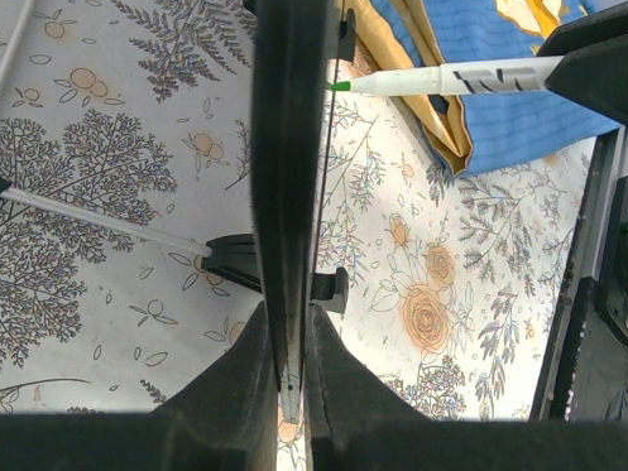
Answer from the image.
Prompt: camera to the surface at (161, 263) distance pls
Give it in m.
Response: 0.230 m

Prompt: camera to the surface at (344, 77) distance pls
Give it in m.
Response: 0.347 m

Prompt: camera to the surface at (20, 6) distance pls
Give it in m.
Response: 0.226 m

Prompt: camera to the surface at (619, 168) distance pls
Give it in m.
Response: 0.581 m

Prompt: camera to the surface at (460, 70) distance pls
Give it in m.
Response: 0.174 m

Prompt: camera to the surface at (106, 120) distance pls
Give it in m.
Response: 0.235 m

